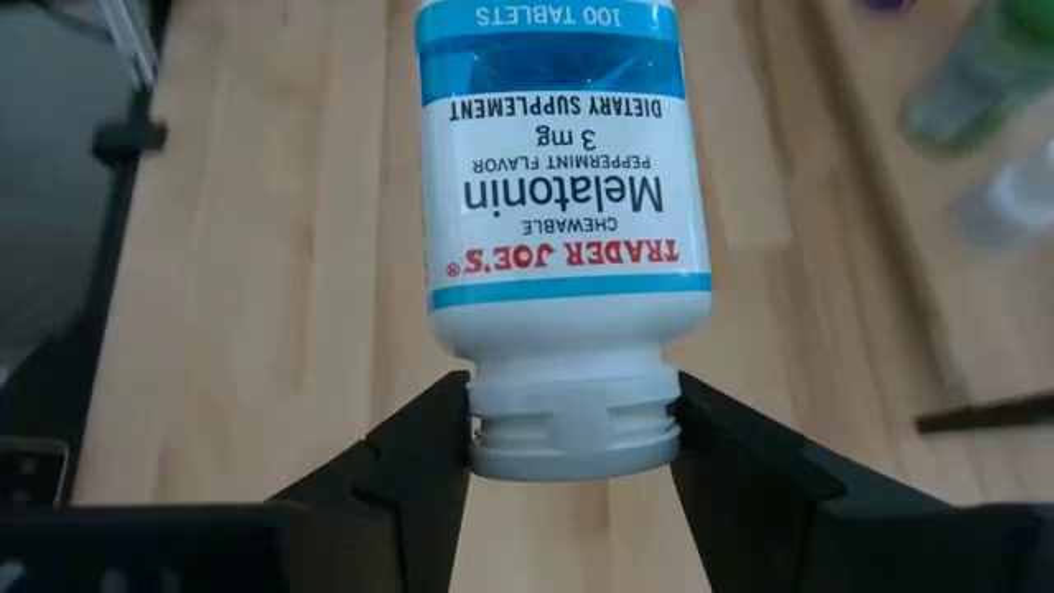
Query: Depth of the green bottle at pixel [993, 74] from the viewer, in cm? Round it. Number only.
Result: 25
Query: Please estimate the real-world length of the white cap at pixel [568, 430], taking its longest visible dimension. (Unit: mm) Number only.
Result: 33
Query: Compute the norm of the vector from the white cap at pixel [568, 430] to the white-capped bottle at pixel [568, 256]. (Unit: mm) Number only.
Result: 27
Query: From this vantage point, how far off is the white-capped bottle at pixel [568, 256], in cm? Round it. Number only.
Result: 8
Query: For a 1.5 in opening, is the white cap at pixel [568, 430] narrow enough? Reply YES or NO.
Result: YES.
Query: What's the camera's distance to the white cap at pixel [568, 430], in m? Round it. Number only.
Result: 0.08
